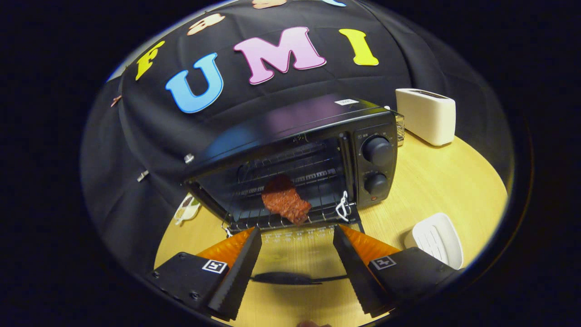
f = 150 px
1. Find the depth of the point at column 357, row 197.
21.0 centimeters
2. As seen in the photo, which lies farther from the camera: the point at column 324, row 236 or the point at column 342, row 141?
the point at column 324, row 236
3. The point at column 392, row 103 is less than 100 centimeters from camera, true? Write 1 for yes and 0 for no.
1
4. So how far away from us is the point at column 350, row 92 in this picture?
57.5 centimeters
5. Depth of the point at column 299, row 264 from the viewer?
19.5 centimeters
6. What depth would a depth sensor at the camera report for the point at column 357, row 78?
53.0 centimeters
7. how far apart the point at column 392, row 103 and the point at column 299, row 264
89.4 centimeters
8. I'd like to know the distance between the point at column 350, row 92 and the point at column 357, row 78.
10.0 centimeters
